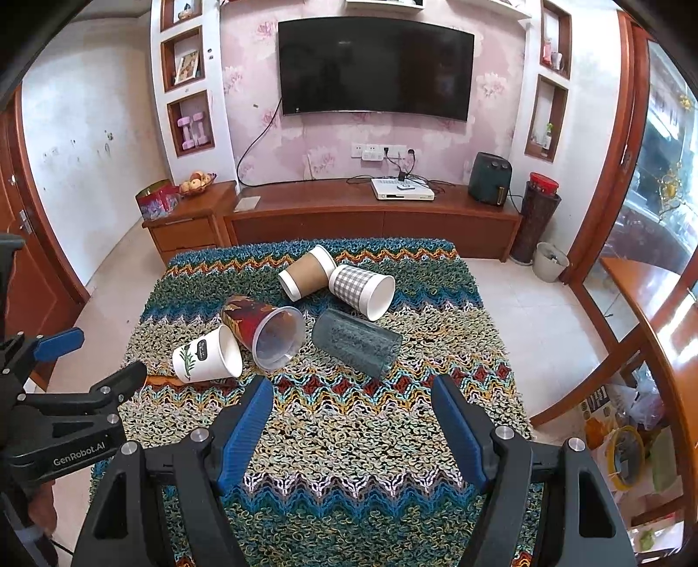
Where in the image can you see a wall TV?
[375,66]

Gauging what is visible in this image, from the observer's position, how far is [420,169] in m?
1.527

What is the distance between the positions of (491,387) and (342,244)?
39.6cm

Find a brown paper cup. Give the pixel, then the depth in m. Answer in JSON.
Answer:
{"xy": [307, 273], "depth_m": 0.414}

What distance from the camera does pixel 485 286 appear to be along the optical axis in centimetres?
144.6

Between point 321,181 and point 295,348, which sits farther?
point 321,181

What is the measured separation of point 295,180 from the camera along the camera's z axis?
1.554 meters

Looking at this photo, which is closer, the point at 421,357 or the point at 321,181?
the point at 421,357

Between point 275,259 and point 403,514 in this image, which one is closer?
point 403,514

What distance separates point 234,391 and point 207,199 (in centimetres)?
127.6

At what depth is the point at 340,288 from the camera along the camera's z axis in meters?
0.407

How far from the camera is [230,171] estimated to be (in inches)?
53.51

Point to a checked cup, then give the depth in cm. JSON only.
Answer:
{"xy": [362, 290], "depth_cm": 38.0}

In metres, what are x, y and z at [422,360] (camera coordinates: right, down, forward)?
(0.099, 0.075, 0.370)

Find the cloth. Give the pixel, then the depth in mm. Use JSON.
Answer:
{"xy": [349, 458], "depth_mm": 279}

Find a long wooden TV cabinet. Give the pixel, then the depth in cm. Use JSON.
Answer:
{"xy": [371, 218], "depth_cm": 134.2}

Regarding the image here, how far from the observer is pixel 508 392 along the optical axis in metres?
0.326

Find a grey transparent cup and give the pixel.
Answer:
(356, 343)

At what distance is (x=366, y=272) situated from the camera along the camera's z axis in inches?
15.67

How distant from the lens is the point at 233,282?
1.565 feet

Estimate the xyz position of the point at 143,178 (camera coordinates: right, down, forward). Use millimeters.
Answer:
(-2175, -1346, 1910)

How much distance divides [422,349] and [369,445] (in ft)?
0.522

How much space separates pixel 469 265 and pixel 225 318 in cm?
153.1
